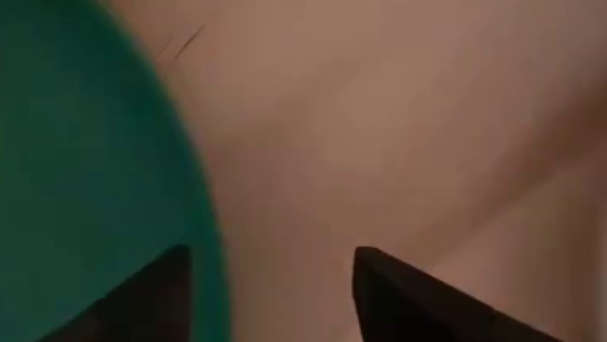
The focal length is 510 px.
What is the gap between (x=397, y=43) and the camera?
0.165 m

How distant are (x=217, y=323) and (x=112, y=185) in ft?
0.188

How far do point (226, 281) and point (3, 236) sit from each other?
0.076 metres

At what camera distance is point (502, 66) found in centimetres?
16.9

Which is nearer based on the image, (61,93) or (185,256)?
(185,256)

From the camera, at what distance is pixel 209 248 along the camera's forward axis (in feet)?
0.535

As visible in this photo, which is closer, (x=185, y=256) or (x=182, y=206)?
(x=185, y=256)

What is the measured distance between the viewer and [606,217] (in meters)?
0.176

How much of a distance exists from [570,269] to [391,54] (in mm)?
92

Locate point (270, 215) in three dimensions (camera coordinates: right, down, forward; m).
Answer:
(-0.011, 0.015, 0.168)

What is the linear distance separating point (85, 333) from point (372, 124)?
0.122 meters

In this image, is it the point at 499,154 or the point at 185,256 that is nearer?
the point at 185,256

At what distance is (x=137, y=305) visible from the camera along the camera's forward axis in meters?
0.072

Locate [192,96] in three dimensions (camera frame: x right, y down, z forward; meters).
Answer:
(-0.036, -0.024, 0.161)

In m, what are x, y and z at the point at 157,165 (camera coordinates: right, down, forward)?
(-0.047, -0.002, 0.160)

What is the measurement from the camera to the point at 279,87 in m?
0.164

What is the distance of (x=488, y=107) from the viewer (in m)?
0.170

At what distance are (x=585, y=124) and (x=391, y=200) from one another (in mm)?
64

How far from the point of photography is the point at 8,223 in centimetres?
15.7

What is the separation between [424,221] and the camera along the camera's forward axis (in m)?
0.172
